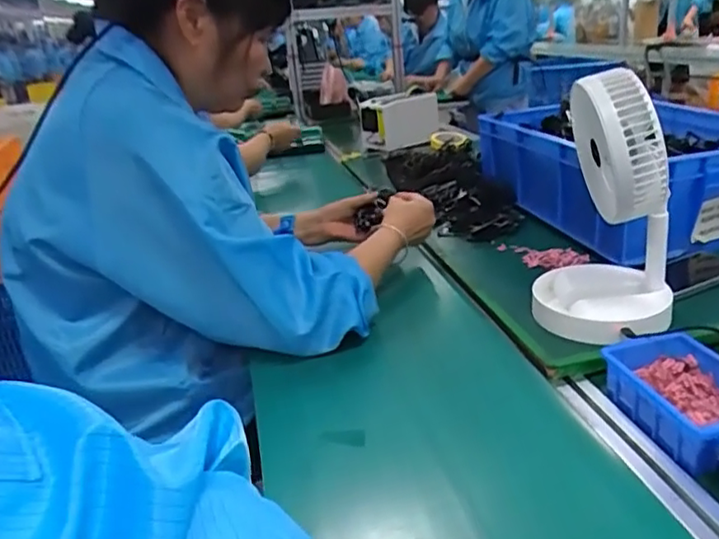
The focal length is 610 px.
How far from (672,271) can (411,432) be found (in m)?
0.42

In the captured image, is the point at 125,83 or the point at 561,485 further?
the point at 561,485

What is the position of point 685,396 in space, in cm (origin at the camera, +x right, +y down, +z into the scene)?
(30.7, 12.0, 55.1)

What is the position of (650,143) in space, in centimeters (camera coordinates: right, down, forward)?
(27.1, -11.7, 54.6)

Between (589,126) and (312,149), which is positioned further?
(312,149)

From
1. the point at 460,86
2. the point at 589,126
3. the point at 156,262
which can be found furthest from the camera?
the point at 460,86

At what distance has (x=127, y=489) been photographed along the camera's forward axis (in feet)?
0.81

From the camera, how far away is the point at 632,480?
837 millimetres

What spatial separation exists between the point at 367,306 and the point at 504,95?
1727 millimetres

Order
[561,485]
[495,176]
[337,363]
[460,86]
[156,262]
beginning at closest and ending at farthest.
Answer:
1. [156,262]
2. [337,363]
3. [561,485]
4. [495,176]
5. [460,86]

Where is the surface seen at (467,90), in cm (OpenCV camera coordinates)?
(42.1, -69.5, 232.0)

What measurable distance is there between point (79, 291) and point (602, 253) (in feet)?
2.23

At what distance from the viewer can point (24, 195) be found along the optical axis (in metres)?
0.68

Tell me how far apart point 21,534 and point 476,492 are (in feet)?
2.50

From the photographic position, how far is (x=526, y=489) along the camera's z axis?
2.875 ft

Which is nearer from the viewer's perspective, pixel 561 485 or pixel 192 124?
pixel 192 124

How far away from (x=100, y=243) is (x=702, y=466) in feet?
2.04

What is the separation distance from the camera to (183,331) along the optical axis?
2.604 feet

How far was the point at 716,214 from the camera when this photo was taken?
0.79 meters

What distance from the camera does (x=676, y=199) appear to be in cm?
75.9

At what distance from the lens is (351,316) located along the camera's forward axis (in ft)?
2.36

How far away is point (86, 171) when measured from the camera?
0.66 meters

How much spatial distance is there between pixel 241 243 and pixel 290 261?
2.44 inches
